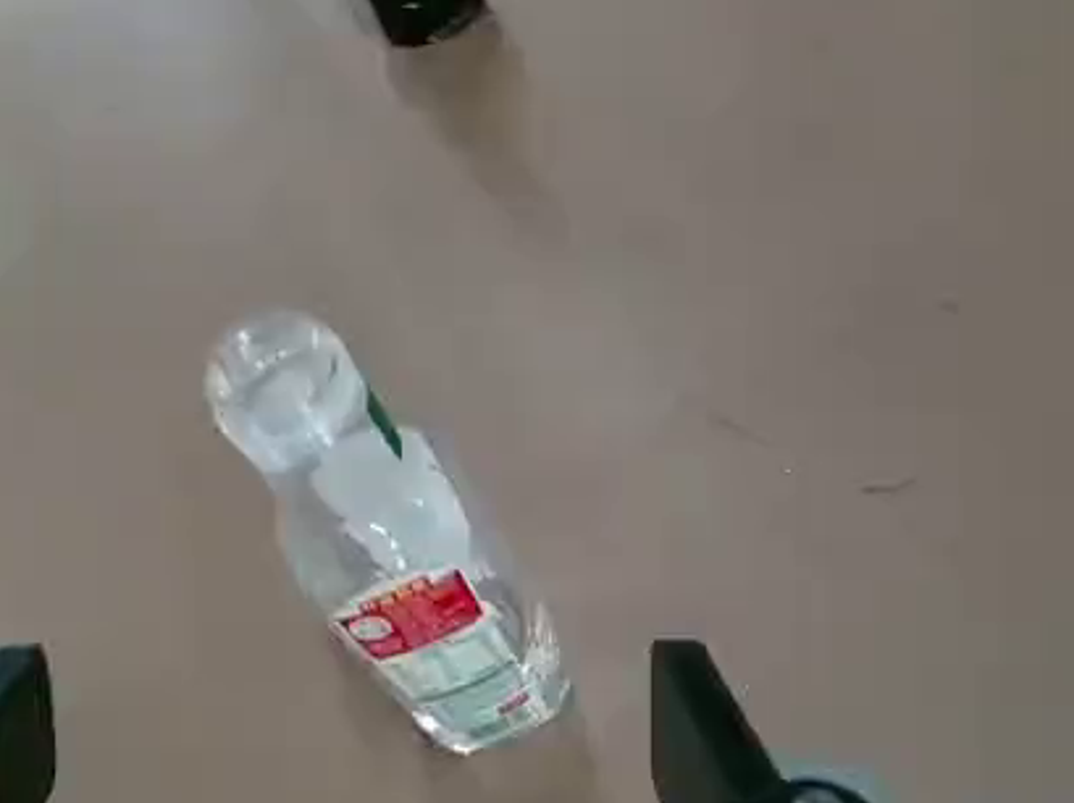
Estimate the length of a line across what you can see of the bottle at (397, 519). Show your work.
Physical span ≈ 5.7 cm
Edges: (301, 585), (453, 481)
Span in the image = √((453 − 301)² + (585 − 481)²) = 184 px
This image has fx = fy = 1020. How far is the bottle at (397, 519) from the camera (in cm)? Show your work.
Depth = focal length × physical span ÷ span in the image = 1020 × 5.7 ÷ 184 = 31.6 cm
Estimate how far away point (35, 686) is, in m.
0.133
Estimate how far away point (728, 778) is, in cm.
10.6
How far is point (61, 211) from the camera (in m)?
0.812
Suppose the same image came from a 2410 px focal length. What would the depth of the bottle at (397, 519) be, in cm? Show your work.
Depth = focal length × physical span ÷ span in the image = 2410 × 5.7 ÷ 184 = 74.7 cm
